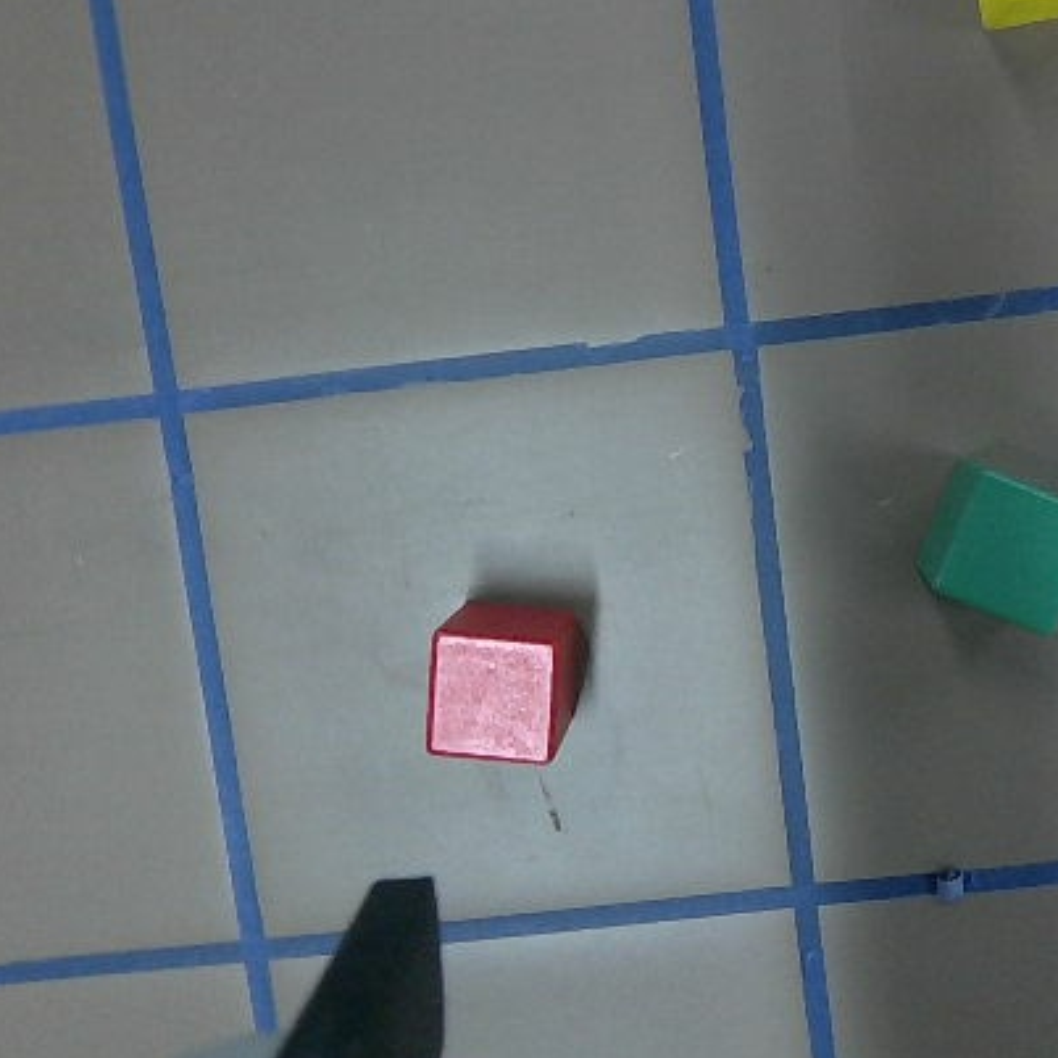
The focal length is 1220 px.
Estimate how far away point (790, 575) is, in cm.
50.3
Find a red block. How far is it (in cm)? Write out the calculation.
Position in the image: (503, 659)
Endpoints: (499, 760), (512, 605)
Span in the image = √((512 - 499)² + (760 - 605)²) = 156 px
Real span ≈ 6.2 cm
Depth = focal length × real span / span in the image = 1220 × 6.2 / 156 = 48.5 cm
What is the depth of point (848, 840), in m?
0.51
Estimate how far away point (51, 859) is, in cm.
52.4
